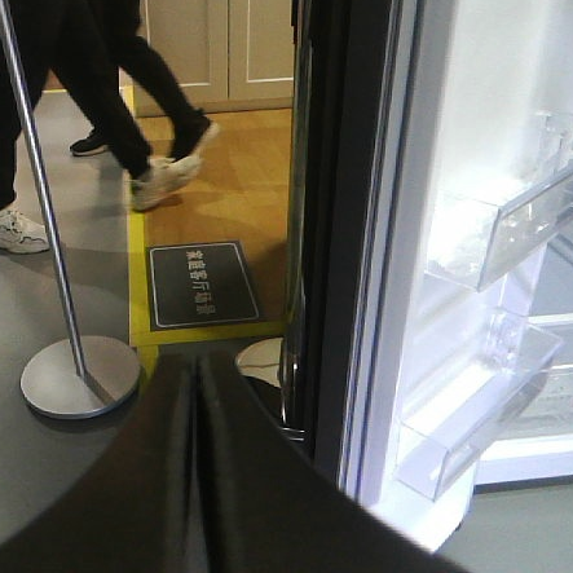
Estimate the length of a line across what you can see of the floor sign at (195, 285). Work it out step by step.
Physical size: about 30.2 cm
Edge pixels: (148, 289), (250, 281)
Size in pixels = sqrt((250 - 148)^2 + (289 - 281)^2) = 102 px
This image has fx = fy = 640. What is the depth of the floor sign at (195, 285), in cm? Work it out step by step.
Depth = focal length * physical size / size in pixels = 640 * 30.2 / 102 = 189.5 cm
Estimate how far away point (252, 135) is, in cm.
299.0
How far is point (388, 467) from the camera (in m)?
0.73
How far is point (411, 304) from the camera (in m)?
0.61
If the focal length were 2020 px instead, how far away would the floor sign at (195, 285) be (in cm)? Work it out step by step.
Depth = focal length * physical size / size in pixels = 2020 * 30.2 / 102 = 598.1 cm
